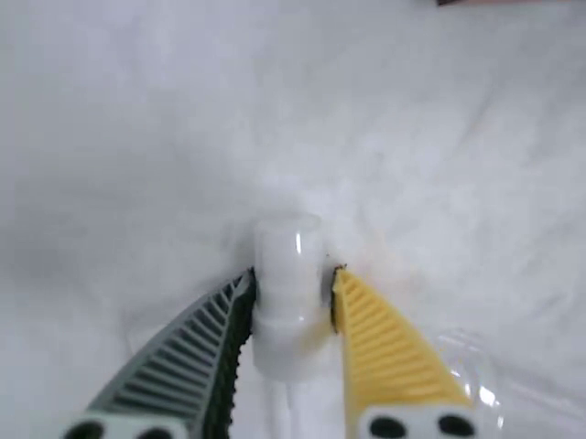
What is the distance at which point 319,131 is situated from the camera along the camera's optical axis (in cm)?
11.1

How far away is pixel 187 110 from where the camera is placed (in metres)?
0.110

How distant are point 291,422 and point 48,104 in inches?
4.90

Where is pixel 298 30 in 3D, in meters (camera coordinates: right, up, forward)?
(0.001, 0.047, 0.103)

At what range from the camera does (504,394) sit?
13.9 centimetres

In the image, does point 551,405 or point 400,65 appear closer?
point 400,65

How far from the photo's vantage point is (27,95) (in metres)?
0.109

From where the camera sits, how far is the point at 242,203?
0.387 feet

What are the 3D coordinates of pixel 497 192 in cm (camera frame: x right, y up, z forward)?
(5.7, 0.8, 11.6)

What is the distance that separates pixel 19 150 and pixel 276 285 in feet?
0.262

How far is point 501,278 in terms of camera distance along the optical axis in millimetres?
125

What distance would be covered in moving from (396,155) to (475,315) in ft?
0.190

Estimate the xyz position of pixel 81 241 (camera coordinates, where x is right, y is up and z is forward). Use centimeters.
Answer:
(-6.3, -0.6, 12.3)

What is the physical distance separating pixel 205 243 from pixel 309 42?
0.204 feet

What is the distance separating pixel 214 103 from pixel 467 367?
0.113 meters

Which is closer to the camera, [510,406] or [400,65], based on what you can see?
[400,65]

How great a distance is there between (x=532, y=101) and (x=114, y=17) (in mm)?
108

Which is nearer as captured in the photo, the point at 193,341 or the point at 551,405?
the point at 193,341

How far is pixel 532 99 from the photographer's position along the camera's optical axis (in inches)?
4.25

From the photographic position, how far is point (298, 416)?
0.144m

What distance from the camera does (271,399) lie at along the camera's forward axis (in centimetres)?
14.1
